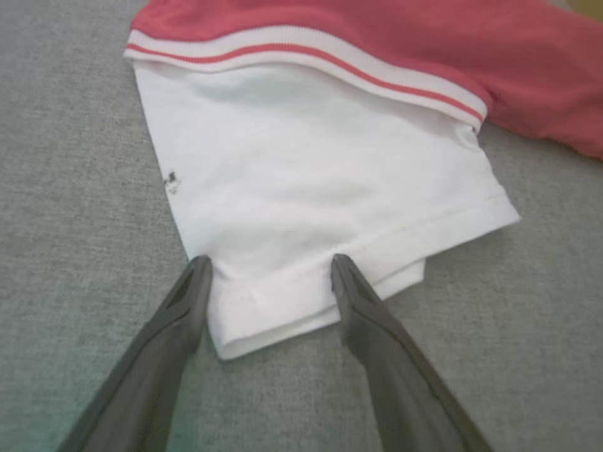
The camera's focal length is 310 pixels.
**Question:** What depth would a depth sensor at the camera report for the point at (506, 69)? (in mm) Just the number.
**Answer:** 141

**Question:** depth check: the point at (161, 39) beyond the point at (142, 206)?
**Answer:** Yes.

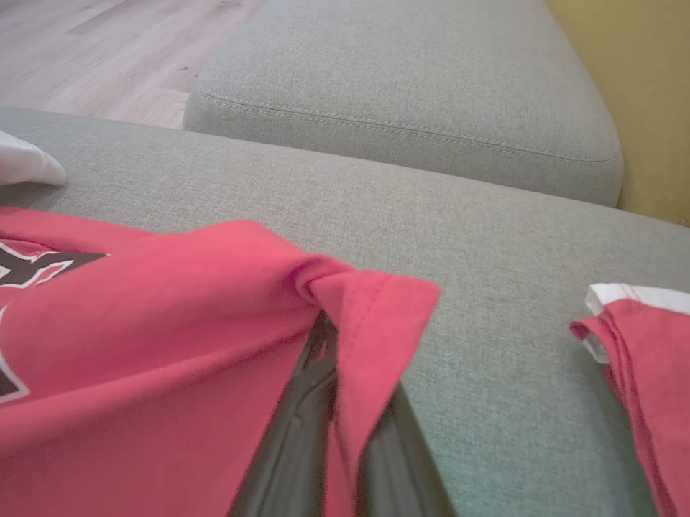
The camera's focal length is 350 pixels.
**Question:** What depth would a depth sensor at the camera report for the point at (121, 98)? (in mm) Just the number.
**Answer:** 1053

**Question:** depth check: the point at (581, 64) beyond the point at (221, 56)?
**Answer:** Yes.

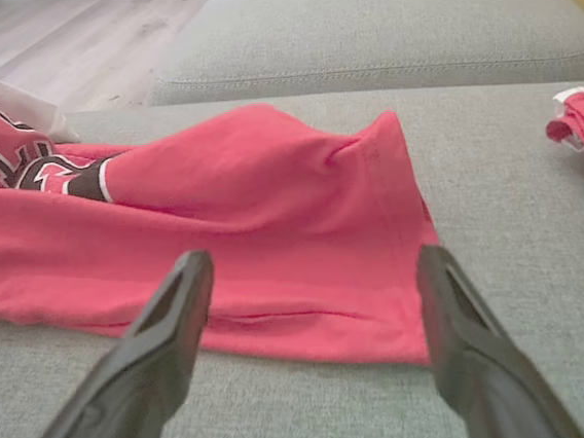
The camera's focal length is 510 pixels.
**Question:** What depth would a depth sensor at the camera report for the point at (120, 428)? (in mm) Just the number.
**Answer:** 69

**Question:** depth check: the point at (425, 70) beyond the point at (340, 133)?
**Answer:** Yes.

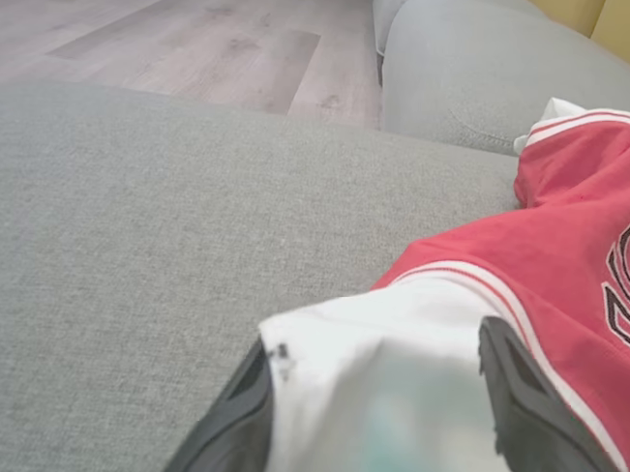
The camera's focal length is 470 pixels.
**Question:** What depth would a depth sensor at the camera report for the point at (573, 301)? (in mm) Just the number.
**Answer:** 166

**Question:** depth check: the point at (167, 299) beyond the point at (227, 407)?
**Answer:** Yes.

